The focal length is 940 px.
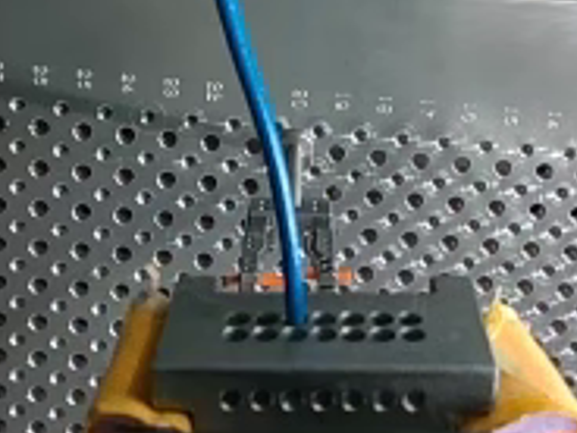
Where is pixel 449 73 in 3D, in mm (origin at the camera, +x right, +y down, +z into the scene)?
(75, -66, 433)

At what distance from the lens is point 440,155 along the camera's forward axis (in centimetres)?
44.6

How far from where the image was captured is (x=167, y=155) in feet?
1.47

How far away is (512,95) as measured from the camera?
436 millimetres

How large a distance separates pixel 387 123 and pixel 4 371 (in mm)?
230

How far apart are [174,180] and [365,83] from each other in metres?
0.10

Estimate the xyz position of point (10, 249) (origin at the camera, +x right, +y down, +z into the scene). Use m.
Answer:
(-0.135, 0.016, 0.463)

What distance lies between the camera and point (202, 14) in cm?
42.6

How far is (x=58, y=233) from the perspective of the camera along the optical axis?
0.46 meters

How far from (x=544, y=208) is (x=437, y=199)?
53 millimetres

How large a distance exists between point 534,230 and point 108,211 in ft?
0.68

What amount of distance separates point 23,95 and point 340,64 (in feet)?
0.48

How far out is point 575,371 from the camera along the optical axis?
48.3 centimetres

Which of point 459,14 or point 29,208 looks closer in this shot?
point 459,14

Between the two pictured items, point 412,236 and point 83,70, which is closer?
point 83,70

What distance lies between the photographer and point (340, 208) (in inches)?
17.93

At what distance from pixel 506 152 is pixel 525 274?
2.51 inches

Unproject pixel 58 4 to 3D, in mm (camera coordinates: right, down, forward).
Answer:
(-103, -95, 425)

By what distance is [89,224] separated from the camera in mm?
459

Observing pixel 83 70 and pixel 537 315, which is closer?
pixel 83 70

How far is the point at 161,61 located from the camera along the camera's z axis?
433 mm
